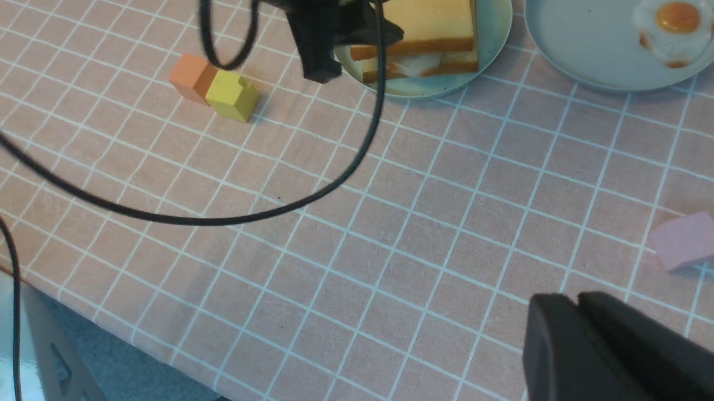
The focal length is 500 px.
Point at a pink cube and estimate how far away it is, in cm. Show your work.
Position in the image: (683, 238)
Opposite edges: (679, 218), (689, 266)
Size in the image = √((689 − 679)² + (266 − 218)²) = 49 px
True size ≈ 3.7 cm
Distance = focal length × true size / size in the image = 500 × 3.7 / 49 = 37.8 cm
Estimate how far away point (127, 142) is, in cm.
55.5
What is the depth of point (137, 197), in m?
0.527
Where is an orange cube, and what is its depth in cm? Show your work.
Position in the image: (192, 76)
Opposite edges: (186, 98), (199, 56)
Size in the image = √((199 − 186)² + (98 − 56)²) = 44 px
True size ≈ 4.7 cm
Distance = focal length × true size / size in the image = 500 × 4.7 / 44 = 53.4 cm
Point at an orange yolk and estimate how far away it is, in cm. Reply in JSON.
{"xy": [675, 21], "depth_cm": 48.1}
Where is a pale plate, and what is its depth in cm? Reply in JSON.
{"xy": [430, 91], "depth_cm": 50.9}
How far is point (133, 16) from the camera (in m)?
0.621
